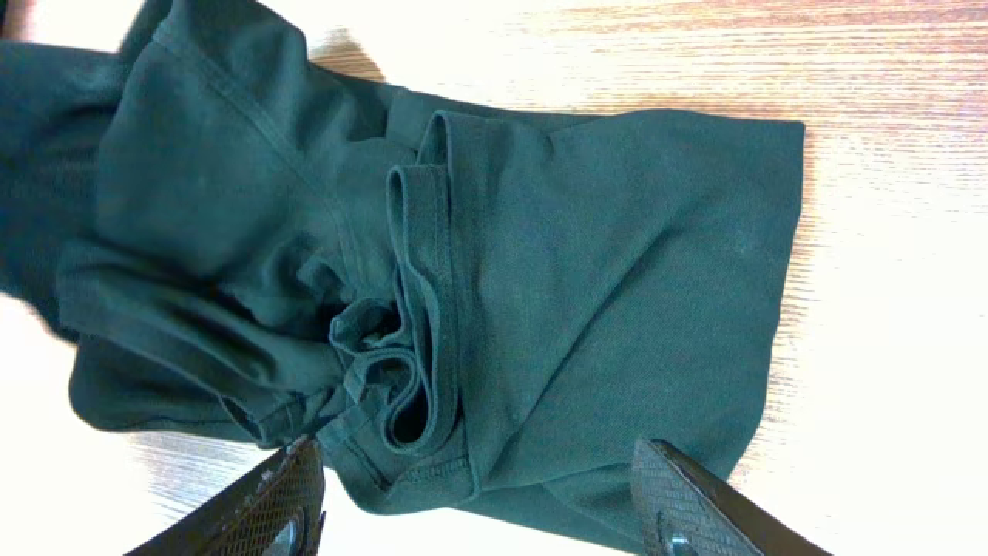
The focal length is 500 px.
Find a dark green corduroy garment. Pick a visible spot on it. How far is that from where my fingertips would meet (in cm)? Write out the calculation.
Where the fingertips would meet: pixel (487, 460), depth: about 9.5 cm
Dark green corduroy garment: pixel (451, 284), depth: about 20.9 cm
Forward = object depth - fingertip depth = 20.9 - 9.5 = 11.4 cm
Right of the fingertips: about -1.5 cm
Down from the fingertips: about -3.1 cm
Distance = sqrt(forward^2 + right^2 + down^2) = sqrt(11.4^2 + (-1.5)^2 + (-3.1)^2) = 11.9 cm
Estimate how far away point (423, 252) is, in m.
0.21
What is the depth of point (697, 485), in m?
0.07
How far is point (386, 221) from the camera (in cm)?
23.9
